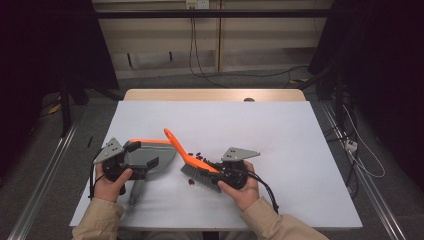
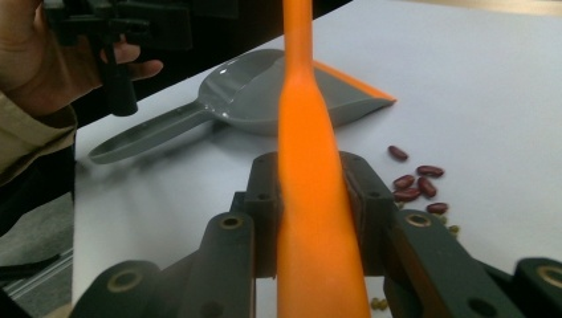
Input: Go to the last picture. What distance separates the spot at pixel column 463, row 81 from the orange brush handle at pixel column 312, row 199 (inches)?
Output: 9.5
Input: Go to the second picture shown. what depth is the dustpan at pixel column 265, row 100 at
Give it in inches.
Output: 12.2
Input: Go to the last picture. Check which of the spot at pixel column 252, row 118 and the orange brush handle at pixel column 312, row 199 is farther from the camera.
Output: spot at pixel column 252, row 118
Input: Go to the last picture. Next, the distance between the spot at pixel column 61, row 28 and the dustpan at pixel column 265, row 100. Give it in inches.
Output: 7.4
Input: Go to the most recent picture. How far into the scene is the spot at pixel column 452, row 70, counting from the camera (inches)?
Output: 10.6
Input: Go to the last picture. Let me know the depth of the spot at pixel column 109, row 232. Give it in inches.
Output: 8.8
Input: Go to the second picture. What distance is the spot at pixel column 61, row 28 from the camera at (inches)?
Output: 6.0
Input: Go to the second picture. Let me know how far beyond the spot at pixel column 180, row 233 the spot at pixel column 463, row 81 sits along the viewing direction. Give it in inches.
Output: 1.9
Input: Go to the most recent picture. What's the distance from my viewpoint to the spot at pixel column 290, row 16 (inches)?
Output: 4.9
